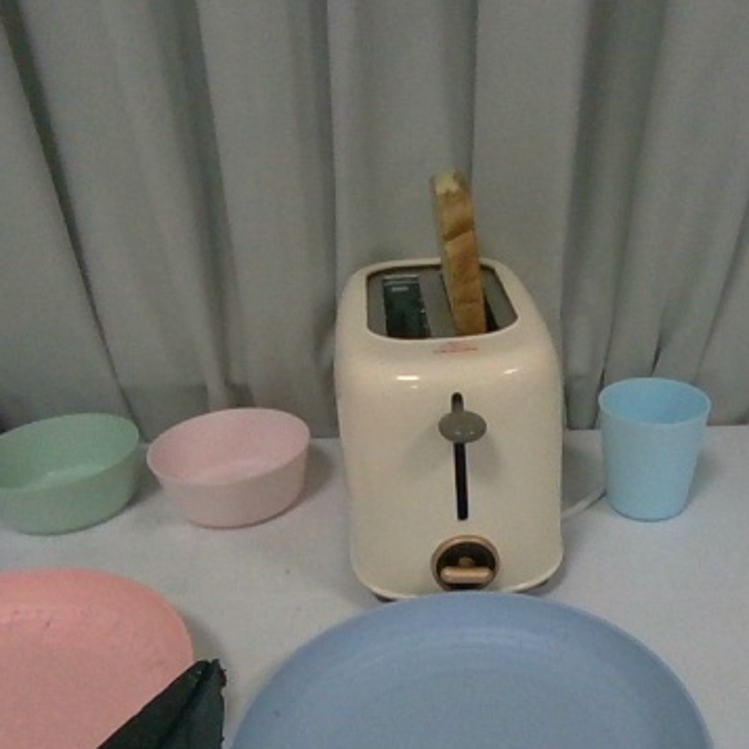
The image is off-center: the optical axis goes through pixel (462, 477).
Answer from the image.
Q: Determine the 3D coordinates of the cream toaster in the camera frame, defined as x right, y down, z forward, and express them in cm.
A: -0.6, -3.1, 42.7
Q: Along the camera axes (x right, y down, z forward), how far is the blue cup from the camera in each direction? Give signed values in cm.
A: 12.7, 0.7, 58.4
